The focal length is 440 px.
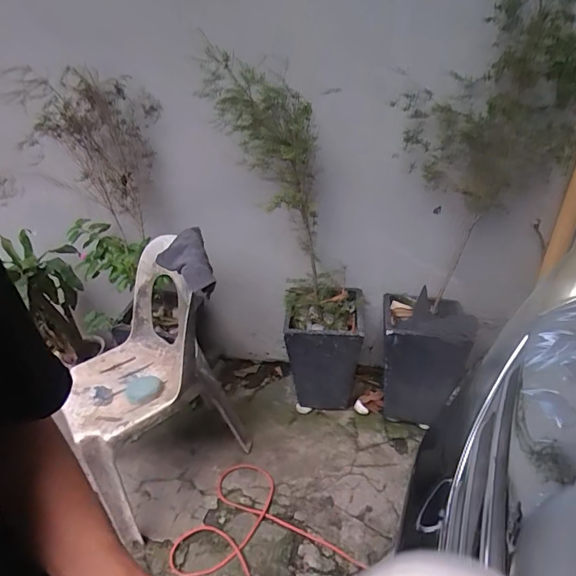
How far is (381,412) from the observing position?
70.46 inches

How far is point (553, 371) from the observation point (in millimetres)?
403

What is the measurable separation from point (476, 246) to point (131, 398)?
1.30 meters

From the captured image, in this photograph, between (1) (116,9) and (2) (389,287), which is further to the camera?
(2) (389,287)

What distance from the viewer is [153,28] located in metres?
1.32

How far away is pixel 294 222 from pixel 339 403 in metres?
0.88

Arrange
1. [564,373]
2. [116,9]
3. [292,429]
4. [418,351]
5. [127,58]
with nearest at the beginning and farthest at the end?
[564,373], [116,9], [127,58], [418,351], [292,429]

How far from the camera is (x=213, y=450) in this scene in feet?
5.71

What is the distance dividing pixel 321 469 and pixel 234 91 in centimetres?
133.7

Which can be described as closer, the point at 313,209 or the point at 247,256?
the point at 313,209

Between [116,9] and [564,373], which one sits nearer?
[564,373]

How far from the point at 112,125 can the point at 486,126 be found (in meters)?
1.30

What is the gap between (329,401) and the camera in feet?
6.51

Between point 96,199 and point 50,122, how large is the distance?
1.016 feet

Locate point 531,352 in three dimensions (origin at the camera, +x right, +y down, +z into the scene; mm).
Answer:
(246, 65, 446)

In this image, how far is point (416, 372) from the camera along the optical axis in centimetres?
164.5

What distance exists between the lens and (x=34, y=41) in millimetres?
1332

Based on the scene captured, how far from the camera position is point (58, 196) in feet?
5.62

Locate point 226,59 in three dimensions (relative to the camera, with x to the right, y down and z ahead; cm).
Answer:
(-19.5, -71.8, 138.9)

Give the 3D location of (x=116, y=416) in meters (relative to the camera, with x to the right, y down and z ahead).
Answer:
(-0.505, 0.377, 1.297)

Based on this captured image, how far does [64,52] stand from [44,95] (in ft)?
0.69

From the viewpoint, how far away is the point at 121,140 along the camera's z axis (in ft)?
5.49

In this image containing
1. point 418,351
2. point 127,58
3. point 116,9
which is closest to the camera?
point 116,9
